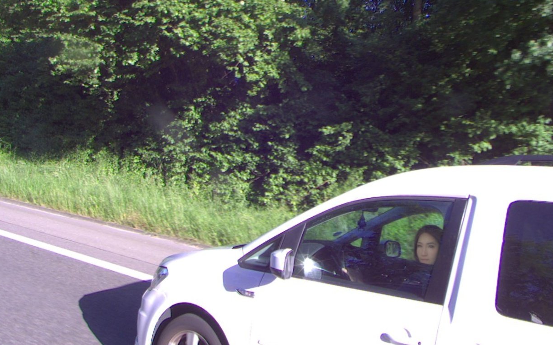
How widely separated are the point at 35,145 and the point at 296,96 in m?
13.6

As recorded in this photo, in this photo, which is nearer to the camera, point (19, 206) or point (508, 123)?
point (508, 123)

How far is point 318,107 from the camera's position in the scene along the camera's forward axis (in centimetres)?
1366

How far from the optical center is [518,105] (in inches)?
394

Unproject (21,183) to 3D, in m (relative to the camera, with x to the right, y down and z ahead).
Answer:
(-8.01, 0.33, 13.99)

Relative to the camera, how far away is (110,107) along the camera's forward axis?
56.6ft

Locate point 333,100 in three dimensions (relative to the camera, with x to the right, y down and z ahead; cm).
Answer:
(171, -206, 1345)

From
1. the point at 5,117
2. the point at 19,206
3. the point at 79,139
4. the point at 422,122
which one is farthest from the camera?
the point at 5,117

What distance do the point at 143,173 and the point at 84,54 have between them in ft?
14.8

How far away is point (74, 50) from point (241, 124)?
18.9 ft

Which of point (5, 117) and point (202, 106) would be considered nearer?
point (202, 106)

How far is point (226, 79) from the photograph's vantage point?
14.4 m

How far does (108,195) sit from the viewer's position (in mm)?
12046

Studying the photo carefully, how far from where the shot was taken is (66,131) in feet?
61.2

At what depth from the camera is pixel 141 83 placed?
56.1 ft

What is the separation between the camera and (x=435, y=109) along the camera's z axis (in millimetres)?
11409

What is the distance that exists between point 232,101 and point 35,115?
11.4m

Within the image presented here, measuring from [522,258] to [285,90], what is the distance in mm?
10980

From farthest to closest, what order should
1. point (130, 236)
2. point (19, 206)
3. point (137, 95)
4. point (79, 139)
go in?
point (79, 139) > point (137, 95) > point (19, 206) > point (130, 236)

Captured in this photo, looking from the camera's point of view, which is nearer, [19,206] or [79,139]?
[19,206]

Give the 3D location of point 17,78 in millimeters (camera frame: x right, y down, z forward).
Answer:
(-11913, -4177, 20626)

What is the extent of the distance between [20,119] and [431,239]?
22716 millimetres

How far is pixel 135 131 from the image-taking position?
16.6 meters
